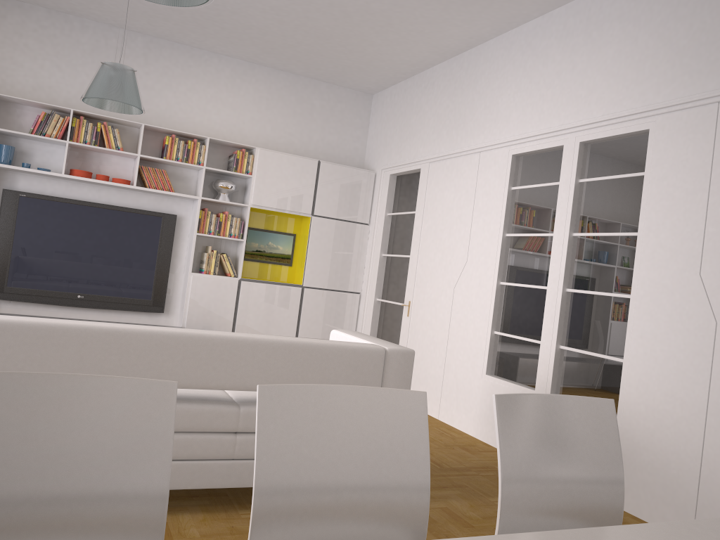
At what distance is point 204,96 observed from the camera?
276 inches

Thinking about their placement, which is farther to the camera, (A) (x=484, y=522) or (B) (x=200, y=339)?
(A) (x=484, y=522)

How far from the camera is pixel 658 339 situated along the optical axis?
3.72m

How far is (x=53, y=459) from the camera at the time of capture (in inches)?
50.5

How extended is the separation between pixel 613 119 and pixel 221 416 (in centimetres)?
318

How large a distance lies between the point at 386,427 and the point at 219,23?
216 inches

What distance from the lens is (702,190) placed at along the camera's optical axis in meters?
3.58

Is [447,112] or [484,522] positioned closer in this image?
[484,522]

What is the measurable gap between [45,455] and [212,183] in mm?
5926

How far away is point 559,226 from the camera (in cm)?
459

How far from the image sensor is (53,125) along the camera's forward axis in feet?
20.0

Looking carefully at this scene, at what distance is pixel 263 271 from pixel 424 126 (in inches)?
97.3

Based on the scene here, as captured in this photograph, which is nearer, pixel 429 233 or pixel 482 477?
pixel 482 477

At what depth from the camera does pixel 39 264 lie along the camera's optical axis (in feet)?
20.4

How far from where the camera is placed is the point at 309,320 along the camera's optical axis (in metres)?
7.20

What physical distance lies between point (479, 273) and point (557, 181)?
1078 millimetres

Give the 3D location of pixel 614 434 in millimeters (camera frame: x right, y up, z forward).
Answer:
(794, -556, 1946)

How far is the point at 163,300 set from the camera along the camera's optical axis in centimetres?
672

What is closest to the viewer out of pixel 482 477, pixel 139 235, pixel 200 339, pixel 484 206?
pixel 200 339

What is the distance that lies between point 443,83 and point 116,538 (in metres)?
5.75

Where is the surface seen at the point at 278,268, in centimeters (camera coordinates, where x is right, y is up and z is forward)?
(-96, -13, 734)

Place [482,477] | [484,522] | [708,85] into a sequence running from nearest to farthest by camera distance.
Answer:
[484,522] → [708,85] → [482,477]

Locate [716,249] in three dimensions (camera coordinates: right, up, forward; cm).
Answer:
(198, 4, 346)
